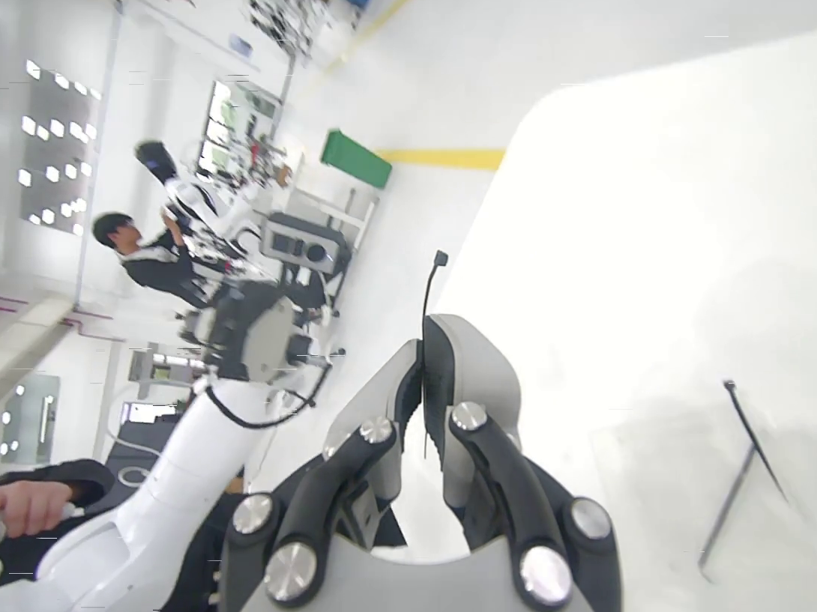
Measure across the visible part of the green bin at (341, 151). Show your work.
Real span ≈ 47.8 cm
Opposite edges: (325, 144), (389, 173)
Span in pixels = √((389 - 325)² + (173 - 144)²) = 70 px
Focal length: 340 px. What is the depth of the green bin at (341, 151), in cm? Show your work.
Distance from the camera = focal length · real span / span in pixels = 340 · 47.8 / 70 = 232.2 cm
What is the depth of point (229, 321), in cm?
21.9
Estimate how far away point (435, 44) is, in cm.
240.7
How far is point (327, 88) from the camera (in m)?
4.638
